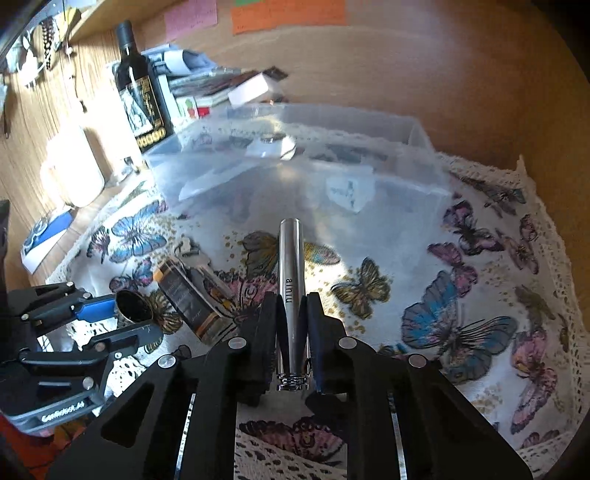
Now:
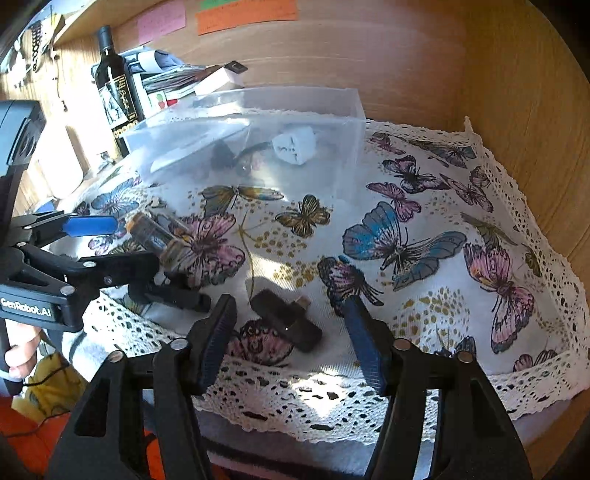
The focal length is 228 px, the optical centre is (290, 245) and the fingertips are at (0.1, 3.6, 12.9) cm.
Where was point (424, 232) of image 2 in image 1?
[479, 310]
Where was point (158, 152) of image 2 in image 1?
[187, 176]
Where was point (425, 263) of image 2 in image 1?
[479, 357]
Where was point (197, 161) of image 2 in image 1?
[234, 191]
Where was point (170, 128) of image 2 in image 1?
[201, 151]
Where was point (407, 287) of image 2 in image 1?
[460, 385]
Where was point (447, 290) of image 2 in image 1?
[490, 388]
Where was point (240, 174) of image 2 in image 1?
[286, 214]
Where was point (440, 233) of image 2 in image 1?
[495, 317]
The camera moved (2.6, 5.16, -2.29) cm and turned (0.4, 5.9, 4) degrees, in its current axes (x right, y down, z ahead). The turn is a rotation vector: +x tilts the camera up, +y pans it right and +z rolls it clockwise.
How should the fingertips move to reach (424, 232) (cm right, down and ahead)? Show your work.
Same point in image 1: (479, 310)
Lens distortion: too large to triangulate
Estimated depth ≈ 16.1 cm
Right of the camera ≈ 10.8 cm
Down from the camera ≈ -1.0 cm
Offset = (right, down, depth) - fingertips = (10.8, -1.0, 16.1) - (0.1, 3.6, 12.9) = (10.7, -4.6, 3.2) cm
Between the fingers? no
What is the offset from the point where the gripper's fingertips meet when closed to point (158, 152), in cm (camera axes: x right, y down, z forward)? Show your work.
Same point in image 1: (187, 176)
Lens distortion: too large to triangulate
Estimated depth ≈ 19.7 cm
Right of the camera ≈ -14.0 cm
Down from the camera ≈ -9.8 cm
Offset = (right, down, depth) - fingertips = (-14.0, -9.8, 19.7) - (0.1, 3.6, 12.9) = (-14.1, -13.4, 6.8) cm
Between the fingers? no
